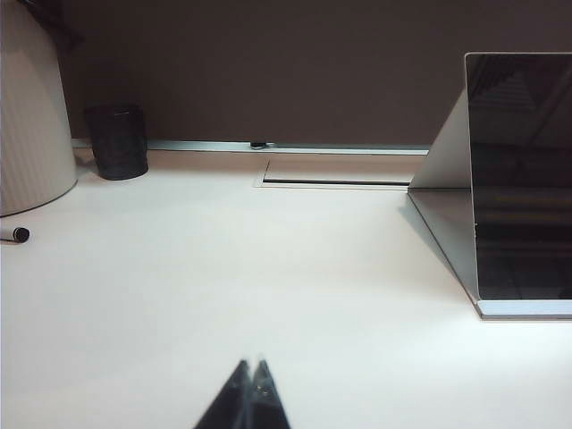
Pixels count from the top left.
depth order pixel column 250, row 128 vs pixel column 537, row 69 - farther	pixel column 250, row 128
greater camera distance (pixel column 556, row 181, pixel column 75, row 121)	pixel column 75, row 121
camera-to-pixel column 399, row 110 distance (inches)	25.8
